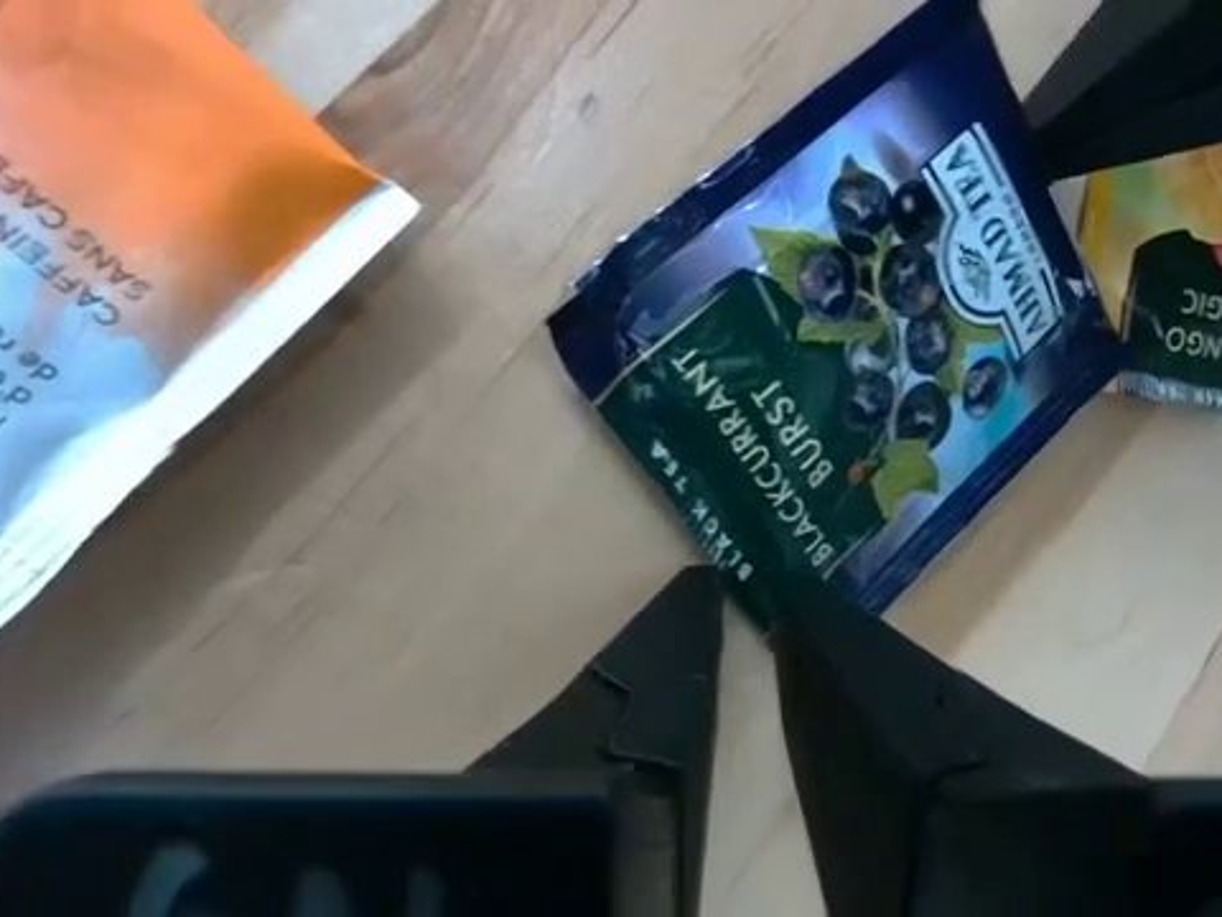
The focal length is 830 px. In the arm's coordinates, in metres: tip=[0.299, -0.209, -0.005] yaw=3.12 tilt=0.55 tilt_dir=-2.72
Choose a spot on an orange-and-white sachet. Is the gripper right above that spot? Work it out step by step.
Orange-and-white sachet: at (67, 304)
Spot straight below the gripper: (756, 609)
Error right in the picture ≈ -0.072 m
Error up in the picture ≈ 0.037 m
Picture right, in the arm's axes = (cos(yaw), sin(yaw)) = (cos(3.12), sin(3.12)) = (-1.000, 0.022)
Picture up, in the arm's axes = (-sin(yaw), cos(yaw)) = (-0.022, -1.000)
Move = error right × picture right + error up × picture up = -0.072 × (-1.000, 0.022) + 0.037 × (-0.022, -1.000) = (0.071, -0.039) m
New position = tip + move = (0.299, -0.209) + (0.071, -0.039) = (0.370, -0.248) m
Distance to move = √(0.071² + (-0.039)²) = 0.081 m
Lined up (within 0.02 m)? 0.081 ≥ 0.02, so no
